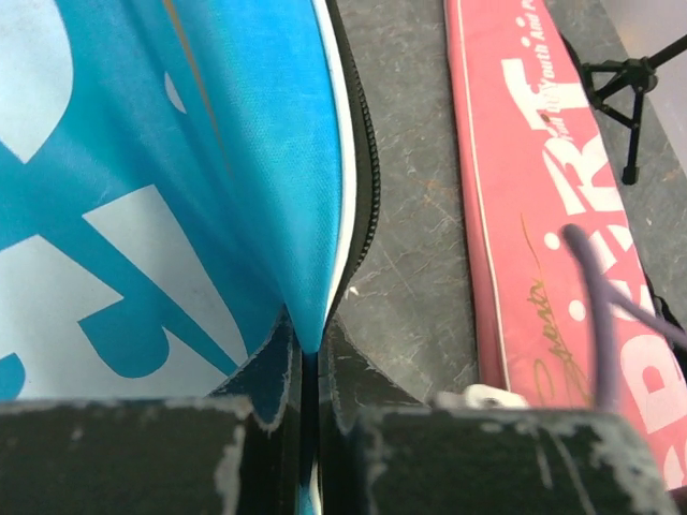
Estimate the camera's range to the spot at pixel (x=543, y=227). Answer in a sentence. The z-distance from the camera to the spot at pixel (x=543, y=227) is 41 cm.
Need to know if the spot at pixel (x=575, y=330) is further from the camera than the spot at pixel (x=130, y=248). yes
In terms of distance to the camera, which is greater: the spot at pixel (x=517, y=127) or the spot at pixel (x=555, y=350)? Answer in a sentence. Between the spot at pixel (x=555, y=350) and the spot at pixel (x=517, y=127), the one that lies farther from the camera is the spot at pixel (x=517, y=127).
